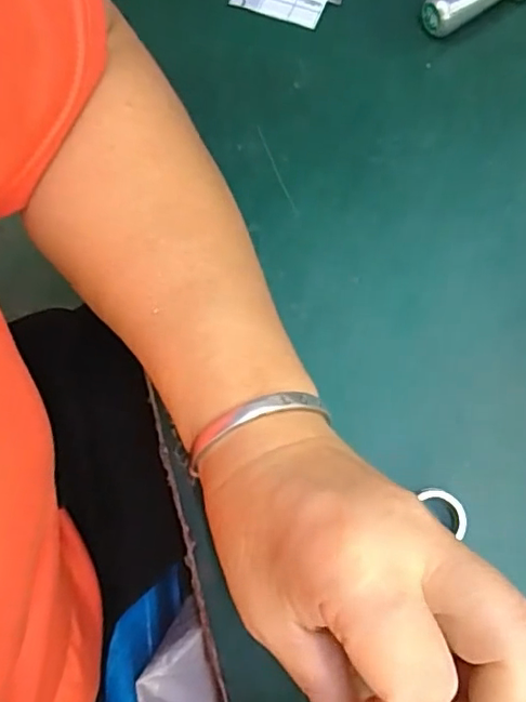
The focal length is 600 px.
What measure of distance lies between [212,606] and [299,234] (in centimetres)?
18.1

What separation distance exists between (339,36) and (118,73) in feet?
0.539

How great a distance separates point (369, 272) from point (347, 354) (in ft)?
0.146

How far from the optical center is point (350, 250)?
0.304 metres

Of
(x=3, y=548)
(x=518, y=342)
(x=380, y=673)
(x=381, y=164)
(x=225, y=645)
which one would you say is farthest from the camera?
(x=381, y=164)

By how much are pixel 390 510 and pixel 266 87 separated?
0.853ft

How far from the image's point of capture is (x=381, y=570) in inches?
6.17

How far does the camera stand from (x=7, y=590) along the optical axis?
219 mm

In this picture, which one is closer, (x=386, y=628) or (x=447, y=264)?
(x=386, y=628)

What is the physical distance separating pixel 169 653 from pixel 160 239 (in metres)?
0.342

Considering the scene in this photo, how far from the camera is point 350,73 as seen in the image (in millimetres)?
338

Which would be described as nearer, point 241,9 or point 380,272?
point 380,272

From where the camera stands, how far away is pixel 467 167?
31.5cm

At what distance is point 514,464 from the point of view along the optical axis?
0.265m

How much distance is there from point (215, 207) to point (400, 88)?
6.09 inches

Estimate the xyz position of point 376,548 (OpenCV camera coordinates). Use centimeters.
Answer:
(3.1, 5.4, 16.0)

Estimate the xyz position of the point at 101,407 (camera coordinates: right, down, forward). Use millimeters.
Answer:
(-105, 37, 405)

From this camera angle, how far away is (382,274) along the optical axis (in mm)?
298

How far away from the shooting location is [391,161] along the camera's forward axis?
321mm

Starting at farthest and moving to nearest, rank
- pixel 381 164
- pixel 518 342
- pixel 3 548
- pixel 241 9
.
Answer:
pixel 241 9 > pixel 381 164 > pixel 518 342 > pixel 3 548

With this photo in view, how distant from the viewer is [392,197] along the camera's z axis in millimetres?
312

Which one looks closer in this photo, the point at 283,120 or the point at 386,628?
the point at 386,628

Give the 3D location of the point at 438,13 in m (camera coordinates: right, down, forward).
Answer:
(0.098, -0.187, 0.330)
